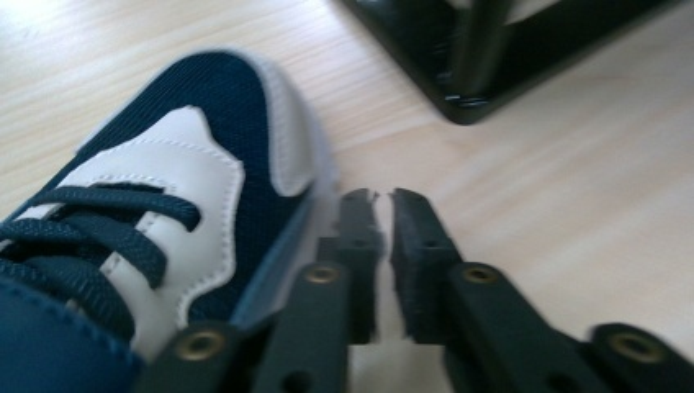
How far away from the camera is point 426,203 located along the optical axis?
0.10 metres

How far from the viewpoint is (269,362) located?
0.164 feet

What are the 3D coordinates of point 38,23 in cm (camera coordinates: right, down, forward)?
(-17.3, -9.7, 19.8)

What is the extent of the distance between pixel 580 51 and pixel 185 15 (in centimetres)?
19.8

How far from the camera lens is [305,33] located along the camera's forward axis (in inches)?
7.18

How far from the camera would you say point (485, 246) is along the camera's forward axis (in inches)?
5.30

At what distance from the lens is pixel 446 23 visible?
6.41 inches

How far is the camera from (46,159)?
16.3cm

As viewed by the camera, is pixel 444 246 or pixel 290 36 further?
pixel 290 36

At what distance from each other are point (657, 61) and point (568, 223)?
9.5cm

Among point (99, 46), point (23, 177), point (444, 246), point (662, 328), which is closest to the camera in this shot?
point (444, 246)

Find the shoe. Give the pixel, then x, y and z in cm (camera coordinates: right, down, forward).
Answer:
(156,221), at (-5.3, 0.7, 9.8)

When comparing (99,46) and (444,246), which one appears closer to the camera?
(444,246)

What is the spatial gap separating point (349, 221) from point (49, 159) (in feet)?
0.52

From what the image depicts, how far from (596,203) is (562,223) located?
0.055 feet

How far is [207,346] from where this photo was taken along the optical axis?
0.06m

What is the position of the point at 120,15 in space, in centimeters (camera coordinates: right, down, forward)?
(-12.7, -10.1, 19.7)

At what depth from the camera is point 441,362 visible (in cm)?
12.1
